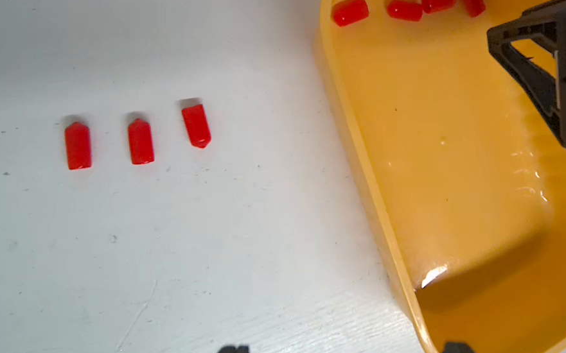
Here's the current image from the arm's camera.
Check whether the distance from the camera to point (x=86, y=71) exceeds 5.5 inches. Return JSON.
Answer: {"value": true}
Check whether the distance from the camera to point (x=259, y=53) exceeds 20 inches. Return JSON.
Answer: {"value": false}
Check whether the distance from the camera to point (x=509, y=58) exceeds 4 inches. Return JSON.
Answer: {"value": true}
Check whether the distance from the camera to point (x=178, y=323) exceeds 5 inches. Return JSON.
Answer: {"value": true}
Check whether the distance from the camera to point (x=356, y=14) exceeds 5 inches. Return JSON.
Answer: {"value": true}
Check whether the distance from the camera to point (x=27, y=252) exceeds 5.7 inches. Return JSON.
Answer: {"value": true}
